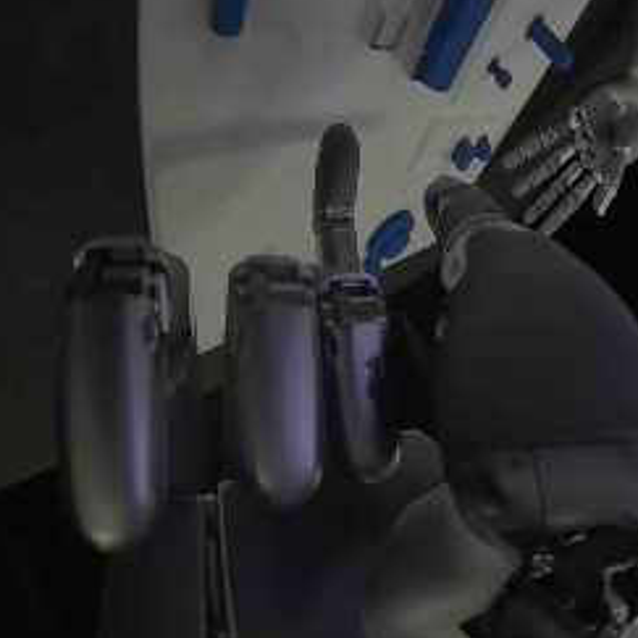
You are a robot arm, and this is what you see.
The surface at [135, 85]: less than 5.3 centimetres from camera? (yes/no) No
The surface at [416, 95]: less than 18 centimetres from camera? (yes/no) No
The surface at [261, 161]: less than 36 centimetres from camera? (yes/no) Yes
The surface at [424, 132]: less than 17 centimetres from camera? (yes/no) No
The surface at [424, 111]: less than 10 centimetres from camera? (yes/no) No
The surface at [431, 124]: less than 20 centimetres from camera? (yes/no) No
